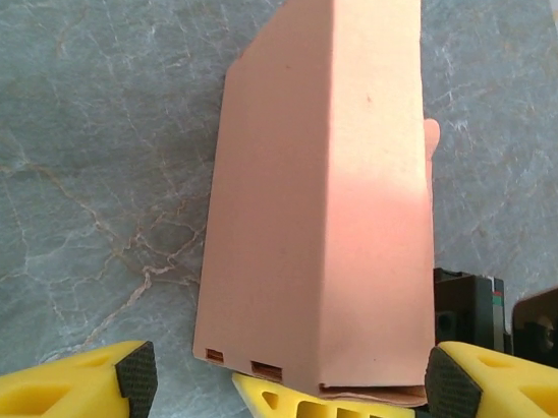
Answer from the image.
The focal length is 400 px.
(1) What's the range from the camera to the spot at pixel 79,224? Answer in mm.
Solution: 166 mm
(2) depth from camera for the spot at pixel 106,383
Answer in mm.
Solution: 71 mm
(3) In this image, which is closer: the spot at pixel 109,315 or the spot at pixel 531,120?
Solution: the spot at pixel 109,315
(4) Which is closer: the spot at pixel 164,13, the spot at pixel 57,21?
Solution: the spot at pixel 57,21
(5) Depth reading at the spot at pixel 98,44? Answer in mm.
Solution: 185 mm
